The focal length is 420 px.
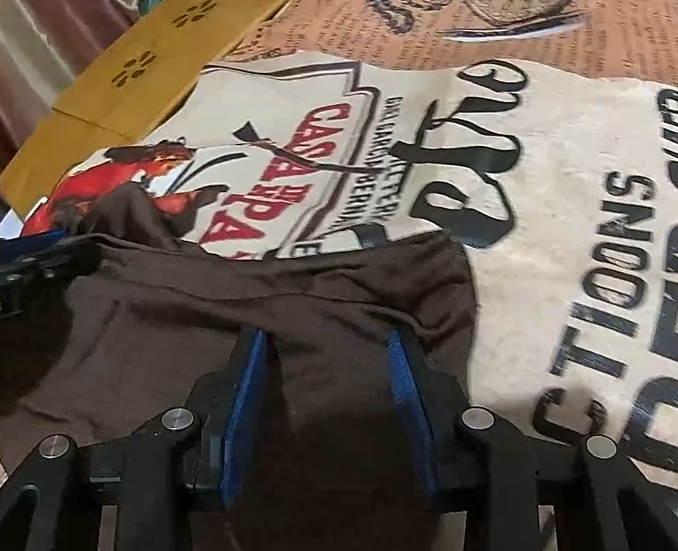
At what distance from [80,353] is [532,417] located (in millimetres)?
173

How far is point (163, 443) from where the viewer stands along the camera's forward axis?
0.230ft

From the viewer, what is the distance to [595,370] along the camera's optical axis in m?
0.10

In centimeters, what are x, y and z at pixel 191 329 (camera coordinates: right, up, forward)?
(-5.4, -2.1, 14.7)

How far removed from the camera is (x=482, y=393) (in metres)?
0.11

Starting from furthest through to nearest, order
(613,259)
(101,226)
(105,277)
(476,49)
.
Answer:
(476,49), (101,226), (105,277), (613,259)

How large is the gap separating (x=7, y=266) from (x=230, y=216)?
11.0cm

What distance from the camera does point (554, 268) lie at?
0.12 metres

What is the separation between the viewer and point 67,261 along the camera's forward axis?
169 mm

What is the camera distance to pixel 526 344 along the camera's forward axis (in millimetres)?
110

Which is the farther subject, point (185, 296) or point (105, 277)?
point (105, 277)

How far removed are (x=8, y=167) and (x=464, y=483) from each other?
74.0 cm

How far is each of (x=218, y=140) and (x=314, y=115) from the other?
75 mm

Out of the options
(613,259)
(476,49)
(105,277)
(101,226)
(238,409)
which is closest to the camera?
(238,409)

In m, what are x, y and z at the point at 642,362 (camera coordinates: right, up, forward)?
(0.085, -0.026, 0.093)

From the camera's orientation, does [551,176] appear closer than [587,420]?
No

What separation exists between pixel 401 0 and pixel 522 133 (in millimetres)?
238

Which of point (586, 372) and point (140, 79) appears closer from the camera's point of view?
point (586, 372)

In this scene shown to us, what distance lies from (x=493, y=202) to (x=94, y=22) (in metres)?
1.53

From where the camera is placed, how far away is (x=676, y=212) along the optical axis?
0.386 feet

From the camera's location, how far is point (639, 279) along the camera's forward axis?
10.8cm

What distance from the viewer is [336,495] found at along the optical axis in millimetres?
107

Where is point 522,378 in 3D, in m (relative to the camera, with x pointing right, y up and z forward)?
(0.050, -0.029, 0.104)
